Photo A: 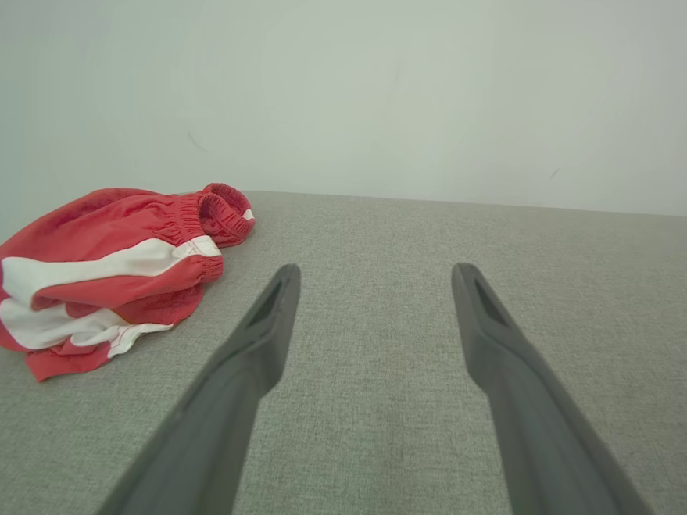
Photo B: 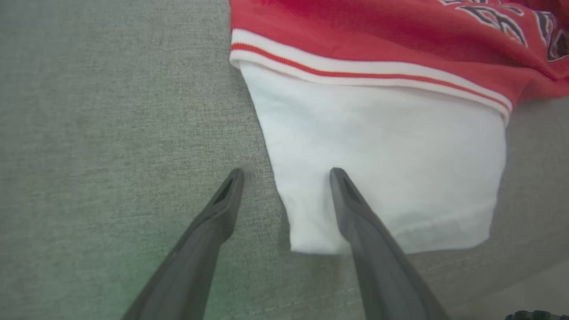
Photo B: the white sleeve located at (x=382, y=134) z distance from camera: 4.5 inches
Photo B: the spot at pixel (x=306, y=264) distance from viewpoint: 4.0 inches
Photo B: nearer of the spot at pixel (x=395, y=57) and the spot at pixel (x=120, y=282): the spot at pixel (x=120, y=282)
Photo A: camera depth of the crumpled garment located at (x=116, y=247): 10.6 inches
